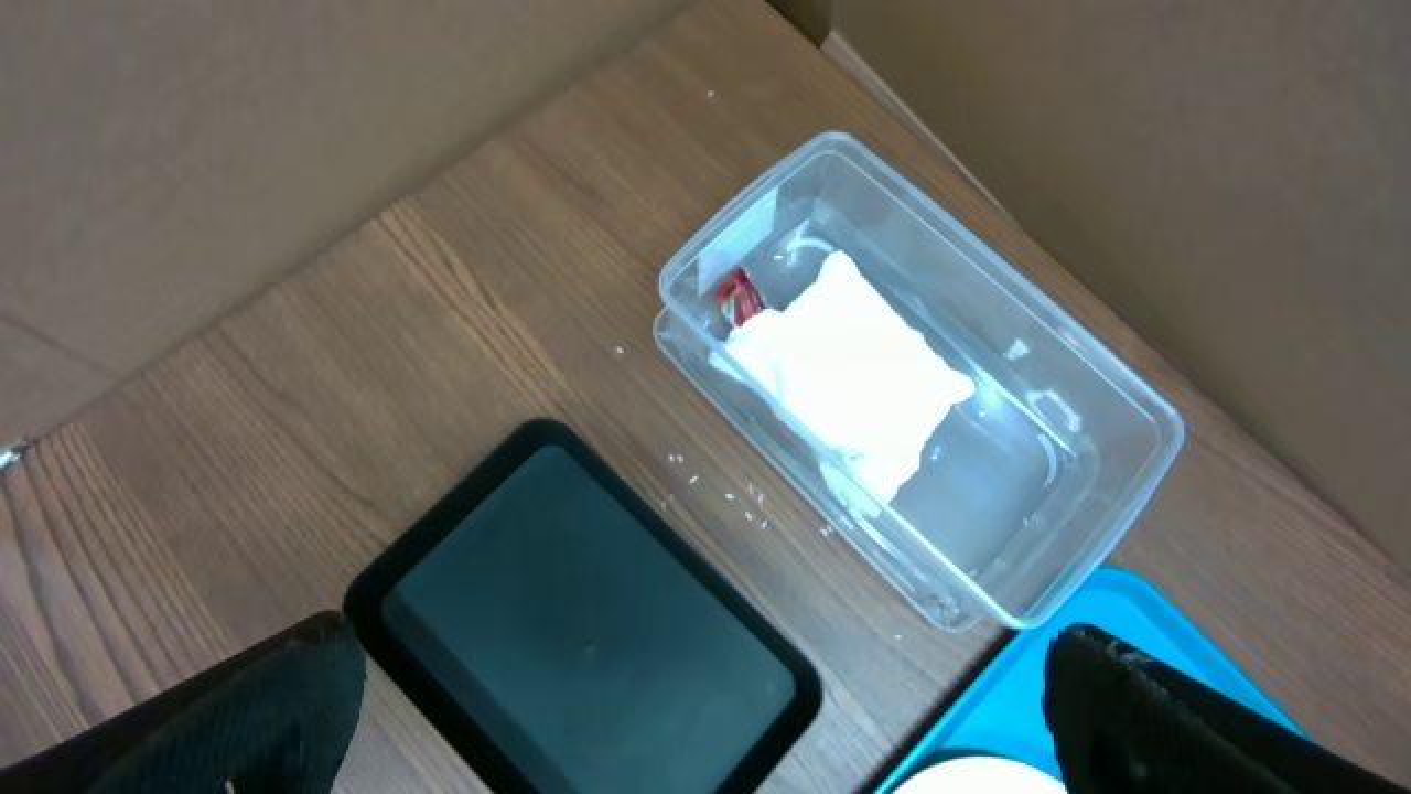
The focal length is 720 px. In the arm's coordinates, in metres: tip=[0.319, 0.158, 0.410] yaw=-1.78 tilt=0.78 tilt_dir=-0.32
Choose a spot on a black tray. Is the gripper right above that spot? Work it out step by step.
Black tray: pixel (576, 649)
Where the gripper would land: (642, 639)
Gap right in the picture ≈ -0.043 m
Gap up in the picture ≈ -0.007 m
Picture right, in the arm's axes = (cos(yaw), sin(yaw)) = (cos(-1.78), sin(-1.78)) = (-0.208, -0.978)
Picture up, in the arm's axes = (-sin(yaw), cos(yaw)) = (0.978, -0.208)
Move = gap right · picture right + gap up · picture up = -0.043 · (-0.208, -0.978) + (-0.007) · (0.978, -0.208) = (0.002, 0.044) m
Target = tip + move = (0.319, 0.158) + (0.002, 0.044) = (0.321, 0.202) m
Distance to move = √(0.002² + 0.044²) = 0.044 m
Lined up (within 0.02 m)? 0.044 ≥ 0.02, so no
